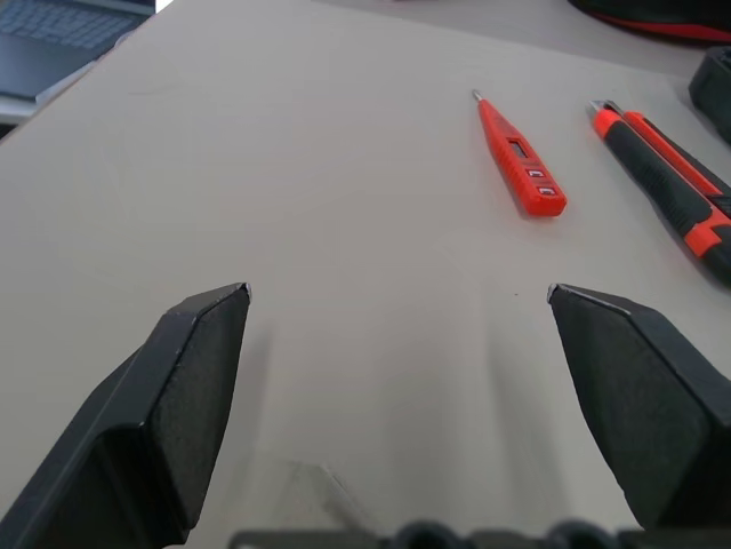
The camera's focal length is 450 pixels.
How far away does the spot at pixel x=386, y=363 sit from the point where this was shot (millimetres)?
Roughly 134 millimetres from the viewpoint.

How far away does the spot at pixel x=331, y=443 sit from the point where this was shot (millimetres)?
Roughly 115 millimetres from the viewpoint.

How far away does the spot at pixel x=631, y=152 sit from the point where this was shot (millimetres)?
Roughly 224 millimetres from the viewpoint.

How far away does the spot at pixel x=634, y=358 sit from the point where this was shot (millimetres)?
Roughly 72 millimetres from the viewpoint.

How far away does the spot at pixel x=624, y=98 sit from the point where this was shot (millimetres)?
Roughly 276 millimetres from the viewpoint.

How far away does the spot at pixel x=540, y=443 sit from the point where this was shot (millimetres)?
Roughly 123 millimetres from the viewpoint.

